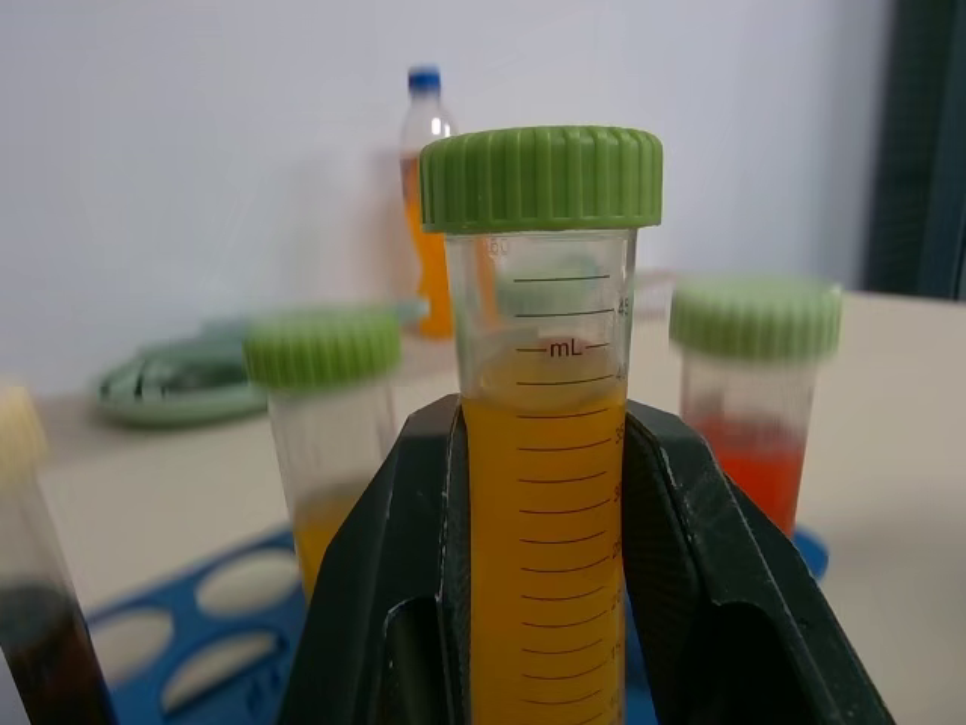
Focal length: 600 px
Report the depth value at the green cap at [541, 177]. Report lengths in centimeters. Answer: 7.4 cm
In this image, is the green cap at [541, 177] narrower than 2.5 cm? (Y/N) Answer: Y
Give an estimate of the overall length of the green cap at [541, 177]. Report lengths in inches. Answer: 1.3 in
